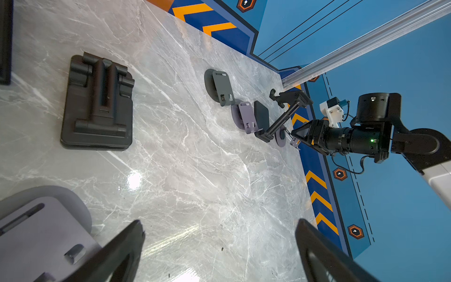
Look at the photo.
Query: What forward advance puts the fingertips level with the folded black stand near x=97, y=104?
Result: 118 mm or so.
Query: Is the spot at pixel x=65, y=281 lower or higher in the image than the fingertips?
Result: In the image, the spot at pixel x=65, y=281 appears lower than the fingertips.
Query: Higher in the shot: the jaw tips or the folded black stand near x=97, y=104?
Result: The folded black stand near x=97, y=104 is higher in the shot.
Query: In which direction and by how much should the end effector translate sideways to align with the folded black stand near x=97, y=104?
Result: Close to 143 mm to the left.
